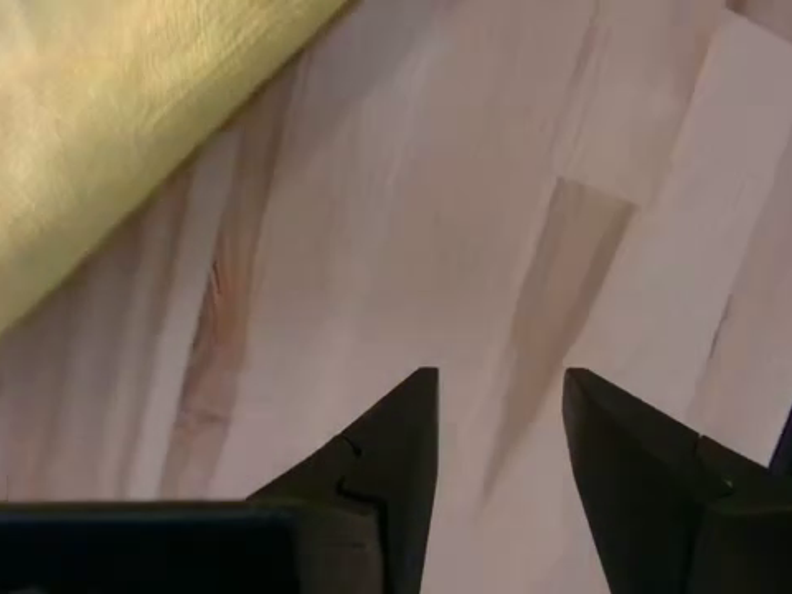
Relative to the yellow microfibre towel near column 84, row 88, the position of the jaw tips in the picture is lower.
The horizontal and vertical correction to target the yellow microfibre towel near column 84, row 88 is 10.1 centimetres left and 6.0 centimetres up.
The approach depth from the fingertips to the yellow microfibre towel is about 4.0 centimetres.
